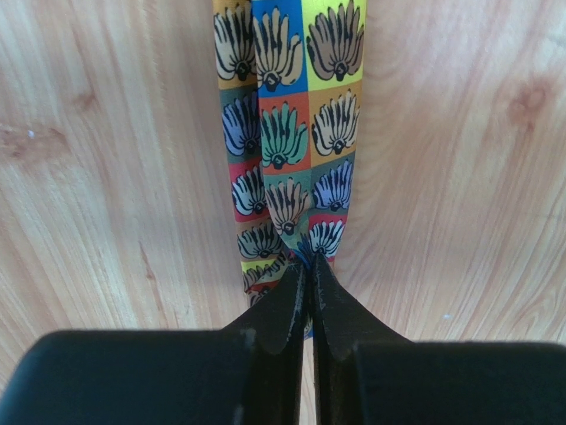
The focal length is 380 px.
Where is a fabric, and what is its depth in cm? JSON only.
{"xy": [288, 40], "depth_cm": 9.5}
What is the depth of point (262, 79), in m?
0.099
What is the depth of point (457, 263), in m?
0.154
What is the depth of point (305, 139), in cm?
11.0
